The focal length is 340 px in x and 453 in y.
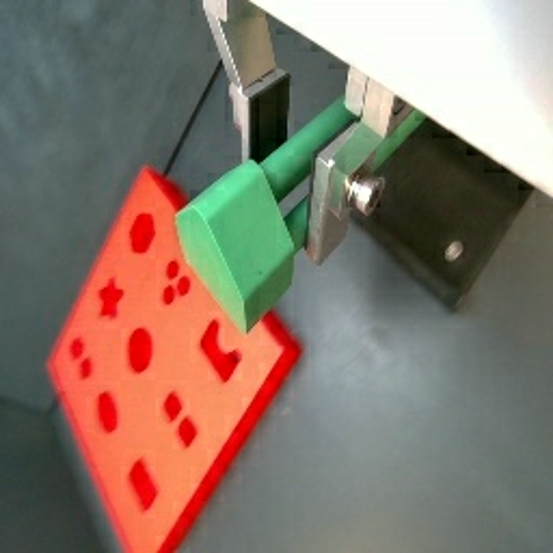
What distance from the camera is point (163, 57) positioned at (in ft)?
1.265

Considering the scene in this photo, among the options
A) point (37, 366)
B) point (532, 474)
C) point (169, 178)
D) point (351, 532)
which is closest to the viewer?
point (532, 474)

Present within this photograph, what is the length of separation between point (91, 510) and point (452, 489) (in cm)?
42.0

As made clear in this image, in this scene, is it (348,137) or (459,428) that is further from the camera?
(459,428)

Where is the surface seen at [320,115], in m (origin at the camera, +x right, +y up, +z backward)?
(0.023, 0.055, -0.153)

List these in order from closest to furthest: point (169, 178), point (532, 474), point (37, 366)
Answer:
point (532, 474) < point (169, 178) < point (37, 366)

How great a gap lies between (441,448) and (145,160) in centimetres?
38.8

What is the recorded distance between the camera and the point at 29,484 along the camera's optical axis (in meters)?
0.415

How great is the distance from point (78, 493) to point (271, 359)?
0.331m

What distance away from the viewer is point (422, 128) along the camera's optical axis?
0.293m

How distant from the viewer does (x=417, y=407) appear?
281 mm

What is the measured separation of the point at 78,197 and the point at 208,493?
30.2 centimetres

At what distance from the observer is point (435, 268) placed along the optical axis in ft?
0.910

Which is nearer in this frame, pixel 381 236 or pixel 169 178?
pixel 381 236

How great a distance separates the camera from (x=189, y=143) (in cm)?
41.9

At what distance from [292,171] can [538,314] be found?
0.231 meters

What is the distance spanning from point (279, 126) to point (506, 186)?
0.666 feet

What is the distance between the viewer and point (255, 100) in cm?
13.7

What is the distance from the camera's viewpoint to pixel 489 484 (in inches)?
10.03

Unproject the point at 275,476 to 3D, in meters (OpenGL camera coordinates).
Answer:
(0.005, -0.145, -0.330)

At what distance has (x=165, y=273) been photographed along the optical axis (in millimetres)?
352

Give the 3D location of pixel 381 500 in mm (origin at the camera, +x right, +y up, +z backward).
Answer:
(95, -142, -286)

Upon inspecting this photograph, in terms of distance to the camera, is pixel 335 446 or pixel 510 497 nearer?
pixel 510 497
